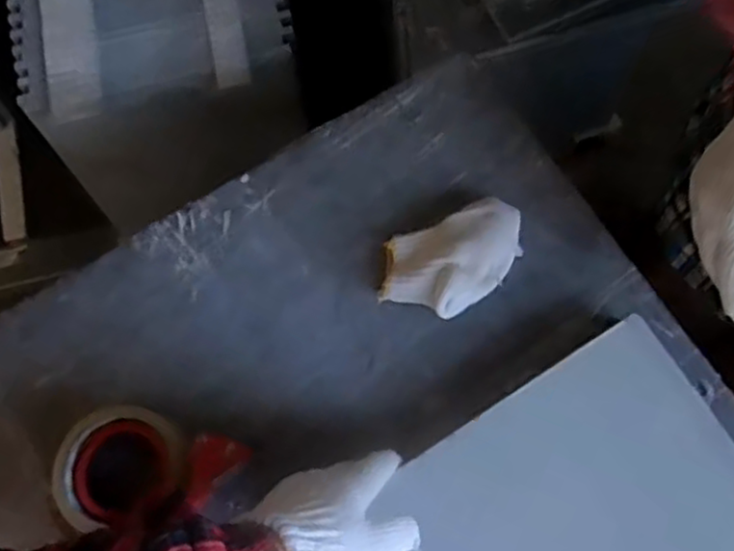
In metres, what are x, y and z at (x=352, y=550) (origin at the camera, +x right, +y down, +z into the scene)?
(-0.009, 0.158, 0.416)

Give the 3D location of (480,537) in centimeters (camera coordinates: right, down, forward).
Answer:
(8.1, 18.8, 51.8)

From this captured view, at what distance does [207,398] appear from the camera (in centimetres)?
57.3

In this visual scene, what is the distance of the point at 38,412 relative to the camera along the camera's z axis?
1.849 feet

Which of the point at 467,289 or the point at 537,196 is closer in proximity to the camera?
the point at 467,289

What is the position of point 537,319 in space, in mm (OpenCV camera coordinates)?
(138, 36, 590)

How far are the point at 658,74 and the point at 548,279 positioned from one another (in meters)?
0.662

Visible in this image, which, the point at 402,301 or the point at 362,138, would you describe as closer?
the point at 402,301

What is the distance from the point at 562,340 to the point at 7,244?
2.784 ft

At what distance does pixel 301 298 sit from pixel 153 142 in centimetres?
37.3

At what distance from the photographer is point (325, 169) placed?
621 millimetres

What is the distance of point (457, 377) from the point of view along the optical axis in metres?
0.570

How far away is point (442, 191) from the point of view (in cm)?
61.9

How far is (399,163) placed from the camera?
626 mm

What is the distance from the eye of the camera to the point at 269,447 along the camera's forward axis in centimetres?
56.8

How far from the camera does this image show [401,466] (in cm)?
52.0

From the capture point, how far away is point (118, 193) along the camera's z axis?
904 mm

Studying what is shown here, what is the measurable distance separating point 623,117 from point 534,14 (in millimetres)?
471

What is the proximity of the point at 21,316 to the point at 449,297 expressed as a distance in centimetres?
34.7

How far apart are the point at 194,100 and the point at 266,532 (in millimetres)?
557
